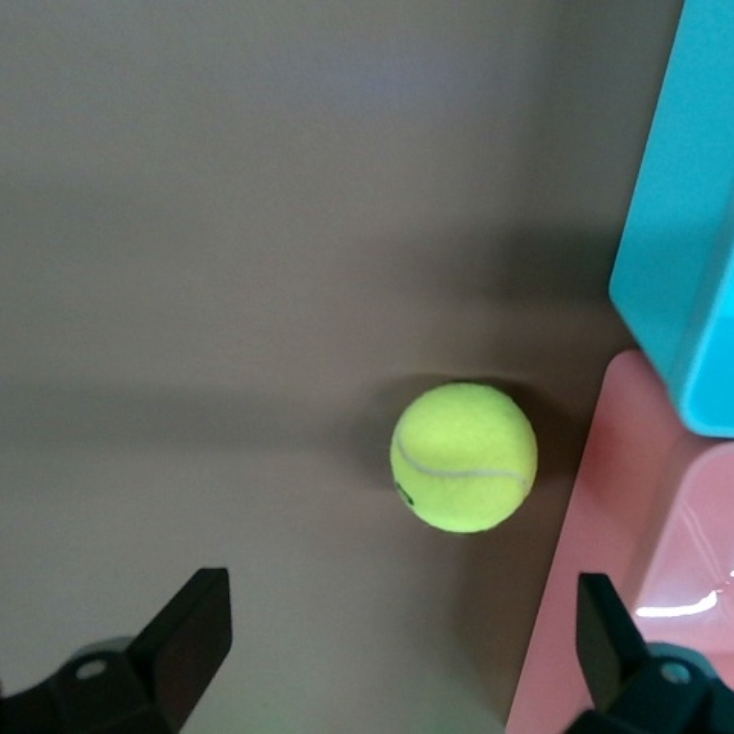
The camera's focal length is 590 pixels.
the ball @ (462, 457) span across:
6.5 centimeters
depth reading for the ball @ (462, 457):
24.6 centimeters
